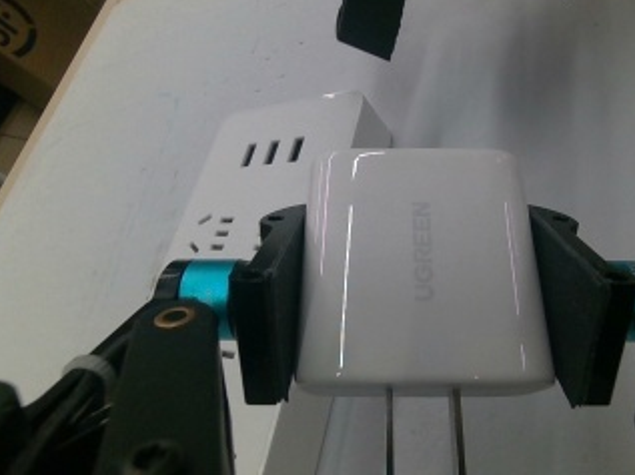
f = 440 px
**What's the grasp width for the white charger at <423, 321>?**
4.0 centimeters

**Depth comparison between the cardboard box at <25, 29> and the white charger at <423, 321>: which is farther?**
the cardboard box

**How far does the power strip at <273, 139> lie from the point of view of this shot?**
20.0 centimeters

